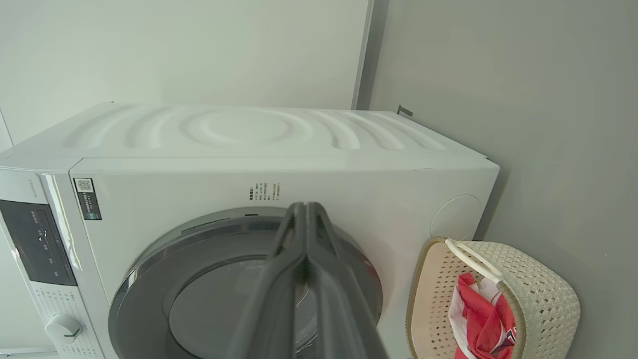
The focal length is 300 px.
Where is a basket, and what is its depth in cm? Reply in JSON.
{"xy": [540, 295], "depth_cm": 35.7}
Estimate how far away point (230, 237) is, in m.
0.400
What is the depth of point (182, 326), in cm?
51.3
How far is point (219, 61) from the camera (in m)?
0.835
